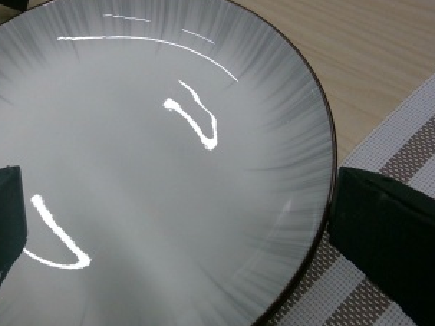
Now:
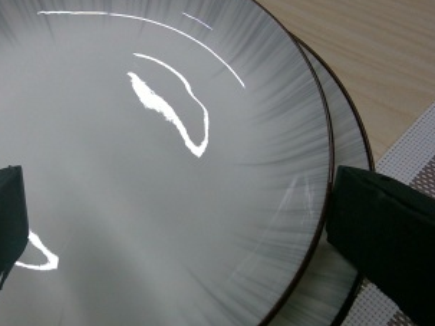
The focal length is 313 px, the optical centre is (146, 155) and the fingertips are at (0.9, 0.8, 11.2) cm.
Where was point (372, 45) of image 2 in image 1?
[348, 52]
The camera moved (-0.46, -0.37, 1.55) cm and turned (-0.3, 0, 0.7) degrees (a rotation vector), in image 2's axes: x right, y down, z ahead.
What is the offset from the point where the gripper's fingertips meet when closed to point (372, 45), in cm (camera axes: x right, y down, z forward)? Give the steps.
In image 1: (348, 52)
Lens distortion: small
Without the rotation = (348, 52) rotated by (0.3, 0, -0.7) degrees = (347, 48)
Disparity in x = 347 − 372 = -25 px
Pixels from centre = 347 − 146 = 201 px
Depth = (focal length × move right − pixels from centre × move ahead) ÷ disparity = (313 × (-0.46) − 201 × 1.55) ÷ (-25) = (-143.98 − 311.55) ÷ (-25) = -455.53 ÷ (-25) = 18.2 cm
Right of the camera ≈ 13.3 cm
Down from the camera ≈ -6.5 cm
From the fingertips = (right, down, depth) − fingertips = (13.3, -6.5, 18.2) − (0.9, 0.8, 11.2) = (12.4, -7.3, 7.0) cm
Is that point where the fingertips would close? no
